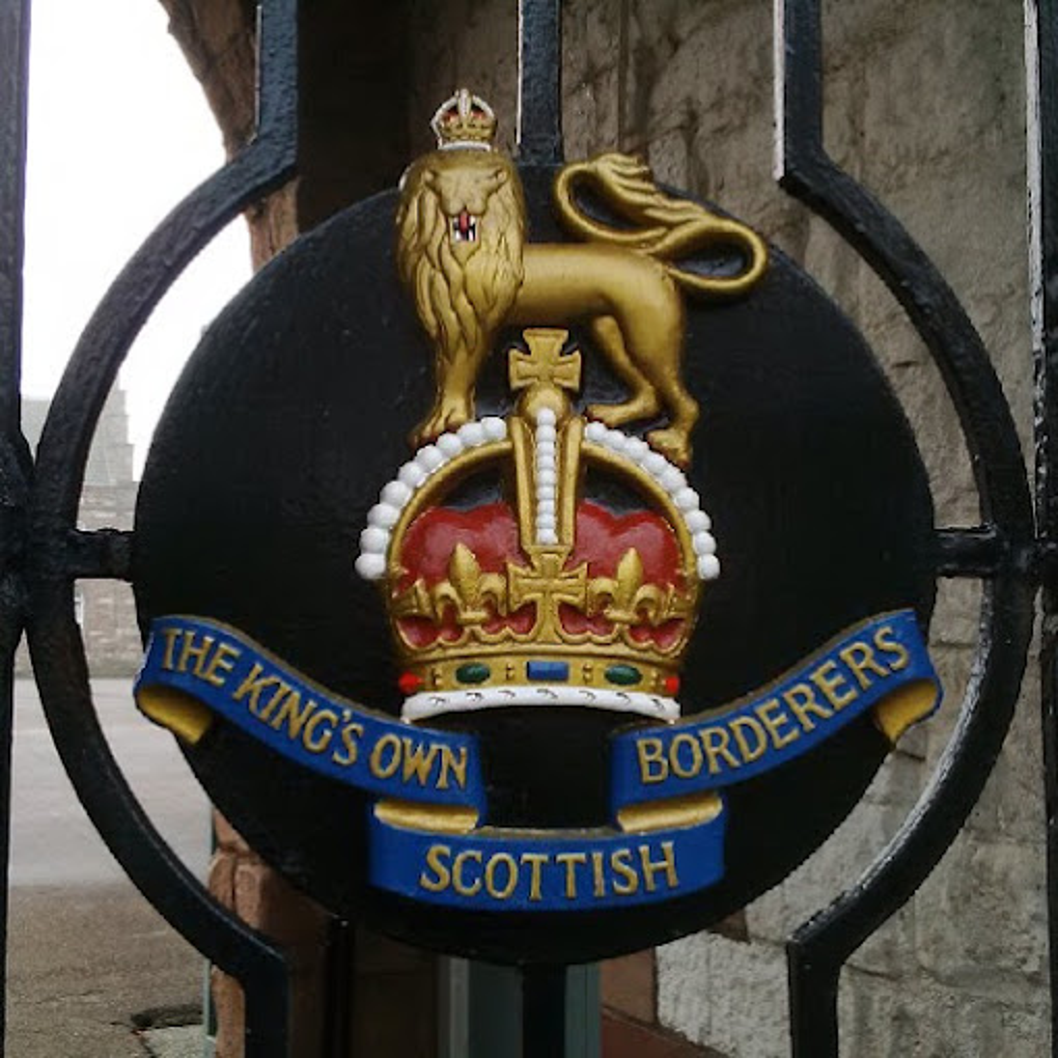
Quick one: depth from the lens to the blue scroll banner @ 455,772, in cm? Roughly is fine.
109 cm, roughly.
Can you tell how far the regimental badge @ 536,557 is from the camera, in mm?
About 1100 mm from the camera.
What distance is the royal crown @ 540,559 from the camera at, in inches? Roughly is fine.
Roughly 43 in from the viewpoint.
